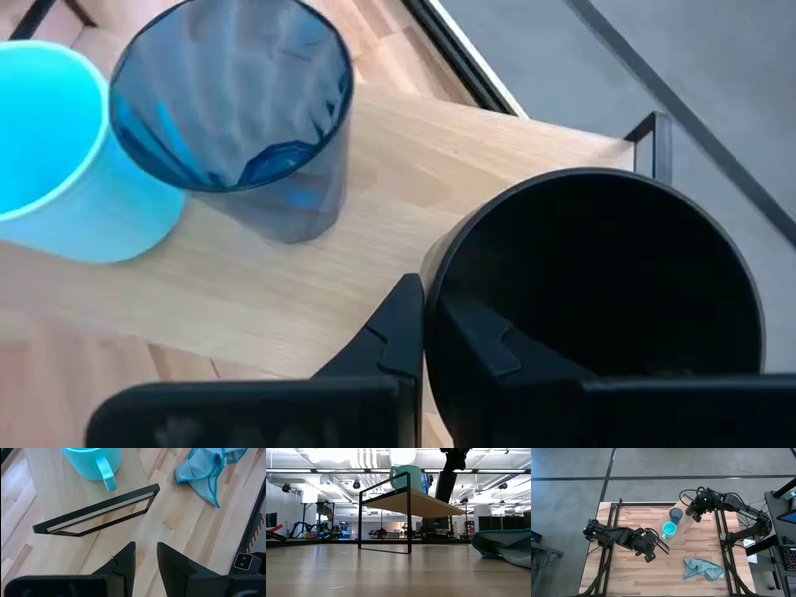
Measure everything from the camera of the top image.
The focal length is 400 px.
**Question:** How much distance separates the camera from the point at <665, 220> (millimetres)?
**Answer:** 108

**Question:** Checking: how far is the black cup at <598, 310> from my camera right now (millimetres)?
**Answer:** 133

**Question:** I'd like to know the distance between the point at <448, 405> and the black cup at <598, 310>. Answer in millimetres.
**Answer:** 73

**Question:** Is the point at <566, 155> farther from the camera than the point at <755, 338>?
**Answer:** yes

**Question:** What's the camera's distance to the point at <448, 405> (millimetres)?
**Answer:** 86

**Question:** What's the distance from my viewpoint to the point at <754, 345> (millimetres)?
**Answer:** 94

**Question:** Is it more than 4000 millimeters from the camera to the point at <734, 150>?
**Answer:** no

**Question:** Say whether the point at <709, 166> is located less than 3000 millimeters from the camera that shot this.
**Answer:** yes

